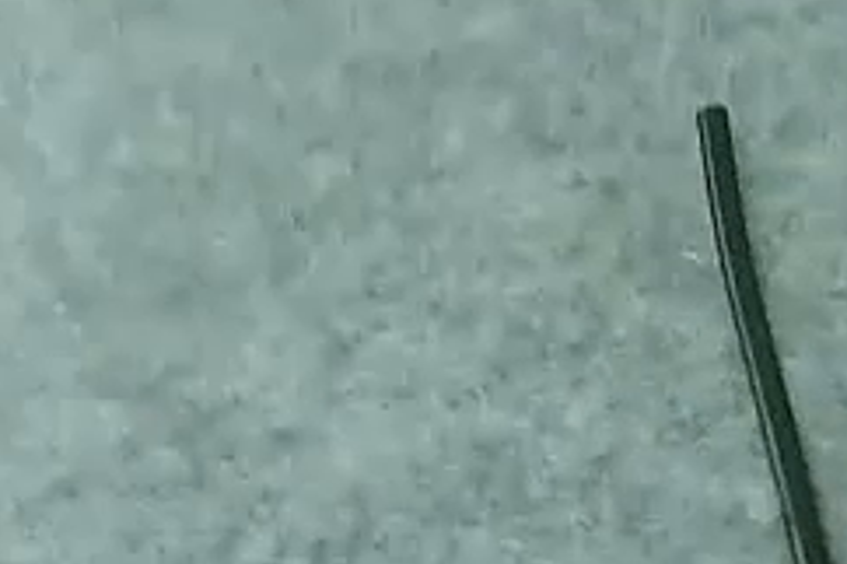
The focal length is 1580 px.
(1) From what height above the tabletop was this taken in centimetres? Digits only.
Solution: 22.8
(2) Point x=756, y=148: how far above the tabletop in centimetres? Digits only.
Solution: 0.0
